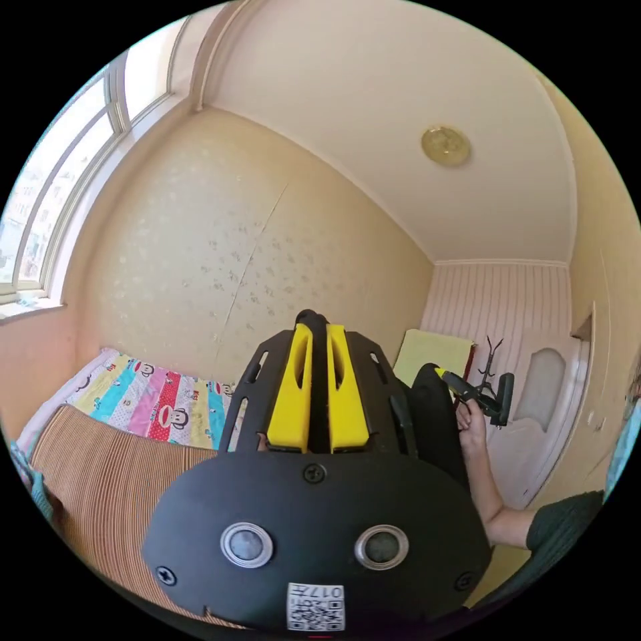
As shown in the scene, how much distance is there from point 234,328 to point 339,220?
1309mm

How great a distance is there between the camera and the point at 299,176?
1.305 metres

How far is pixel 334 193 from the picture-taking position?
149.0cm

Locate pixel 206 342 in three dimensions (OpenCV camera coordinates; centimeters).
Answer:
(-86.9, 10.8, 123.3)

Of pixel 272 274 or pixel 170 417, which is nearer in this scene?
pixel 170 417

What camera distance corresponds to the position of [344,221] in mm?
1603

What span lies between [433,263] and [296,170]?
230.5cm

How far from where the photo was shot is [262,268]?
4.421ft

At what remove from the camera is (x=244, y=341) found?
1.380m

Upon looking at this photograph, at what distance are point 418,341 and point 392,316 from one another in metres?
0.462

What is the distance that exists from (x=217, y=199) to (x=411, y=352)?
8.281 feet

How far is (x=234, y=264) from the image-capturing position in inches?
48.90

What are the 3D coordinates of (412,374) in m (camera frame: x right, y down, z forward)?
(1.065, 0.568, 2.075)

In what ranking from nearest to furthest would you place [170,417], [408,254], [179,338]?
[170,417], [179,338], [408,254]

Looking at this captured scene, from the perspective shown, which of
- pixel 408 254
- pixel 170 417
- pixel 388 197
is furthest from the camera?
pixel 408 254

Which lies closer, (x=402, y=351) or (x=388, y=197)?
(x=388, y=197)

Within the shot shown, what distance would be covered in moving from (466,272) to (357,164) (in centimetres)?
201.8

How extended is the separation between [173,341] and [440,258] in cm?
328.4

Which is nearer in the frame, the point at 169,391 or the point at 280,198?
the point at 169,391

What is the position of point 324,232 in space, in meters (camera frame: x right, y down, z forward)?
(0.005, -0.837, 1.532)

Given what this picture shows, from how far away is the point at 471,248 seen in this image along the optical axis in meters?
1.835

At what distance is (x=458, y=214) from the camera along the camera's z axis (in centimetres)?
142.2

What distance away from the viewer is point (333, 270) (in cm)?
165.0
